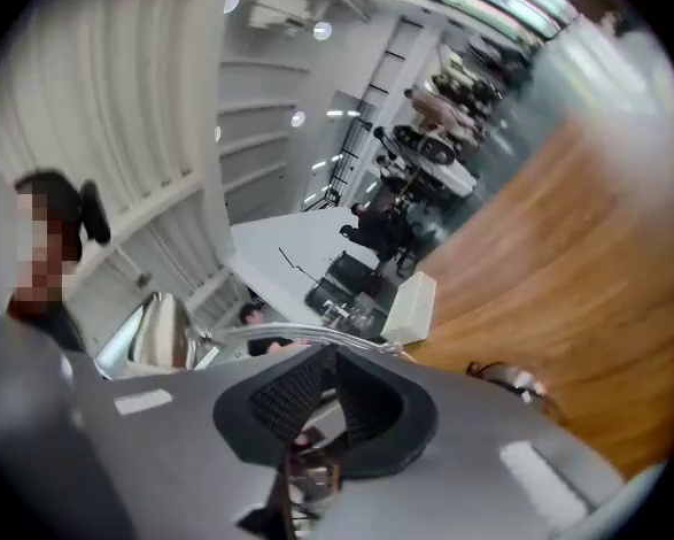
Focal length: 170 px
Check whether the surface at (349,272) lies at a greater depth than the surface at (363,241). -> Yes
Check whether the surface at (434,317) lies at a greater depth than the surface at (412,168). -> No
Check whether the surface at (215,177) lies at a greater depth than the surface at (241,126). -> No
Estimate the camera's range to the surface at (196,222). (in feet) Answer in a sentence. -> Seen from the camera, the surface at (196,222) lies at a depth of 5.5 feet.
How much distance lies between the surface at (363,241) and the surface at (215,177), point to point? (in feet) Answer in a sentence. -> The surface at (363,241) and the surface at (215,177) are 6.2 feet apart.
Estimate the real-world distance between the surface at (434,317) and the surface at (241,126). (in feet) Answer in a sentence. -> Measured in 3D, the distance from the surface at (434,317) to the surface at (241,126) is 20.1 feet.
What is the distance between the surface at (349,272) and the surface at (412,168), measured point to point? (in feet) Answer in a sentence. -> distance from the surface at (349,272) to the surface at (412,168) is roughly 6.7 feet
